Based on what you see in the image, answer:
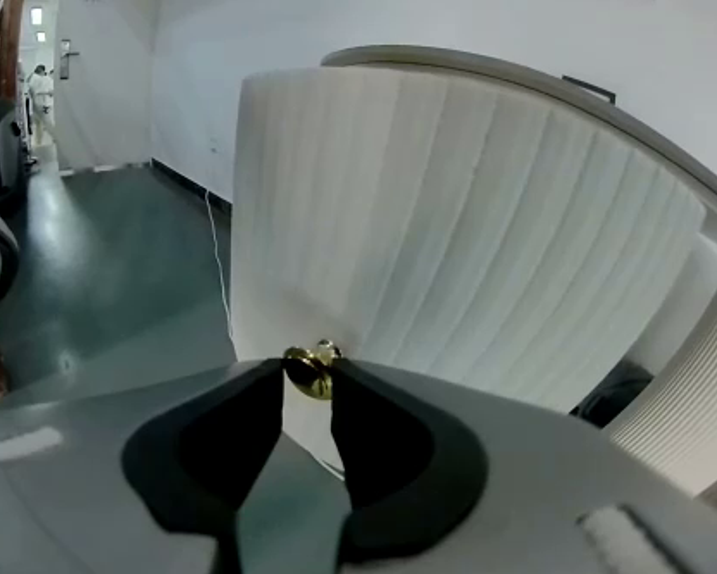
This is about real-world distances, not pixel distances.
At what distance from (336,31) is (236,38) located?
67.3 cm

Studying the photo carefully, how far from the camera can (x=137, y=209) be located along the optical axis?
3.981 ft

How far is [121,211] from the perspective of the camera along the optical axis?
1155mm

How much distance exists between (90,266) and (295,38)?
1.358m

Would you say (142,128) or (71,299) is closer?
(71,299)

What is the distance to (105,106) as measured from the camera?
4.036 feet

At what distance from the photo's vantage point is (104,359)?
0.567 meters

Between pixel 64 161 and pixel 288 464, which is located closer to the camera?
pixel 288 464

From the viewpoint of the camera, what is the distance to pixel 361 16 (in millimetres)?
621

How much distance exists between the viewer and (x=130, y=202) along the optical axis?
49.25 inches

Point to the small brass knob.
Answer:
(309, 366)

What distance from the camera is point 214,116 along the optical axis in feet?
3.788

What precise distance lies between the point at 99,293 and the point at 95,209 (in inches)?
35.66

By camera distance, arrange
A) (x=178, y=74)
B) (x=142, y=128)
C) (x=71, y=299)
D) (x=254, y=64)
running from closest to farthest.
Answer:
(x=71, y=299) < (x=254, y=64) < (x=178, y=74) < (x=142, y=128)

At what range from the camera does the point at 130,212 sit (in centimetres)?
116.7

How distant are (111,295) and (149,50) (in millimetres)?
2324

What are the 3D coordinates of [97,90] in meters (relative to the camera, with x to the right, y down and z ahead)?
(-2.158, -1.566, 1.092)

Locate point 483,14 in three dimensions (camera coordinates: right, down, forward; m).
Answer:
(0.415, -0.741, 0.489)
